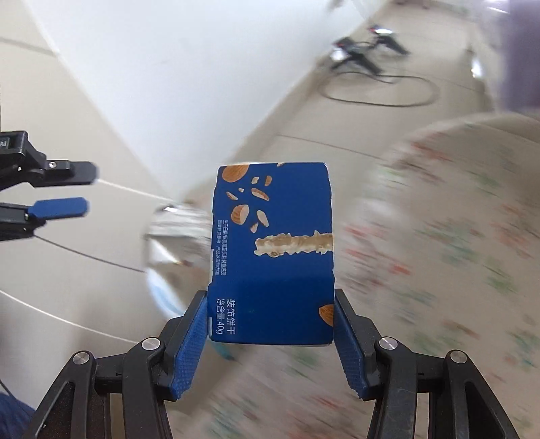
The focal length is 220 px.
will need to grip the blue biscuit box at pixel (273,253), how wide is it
Approx. 6.0 cm.
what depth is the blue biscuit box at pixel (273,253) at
Approx. 10.4 cm.
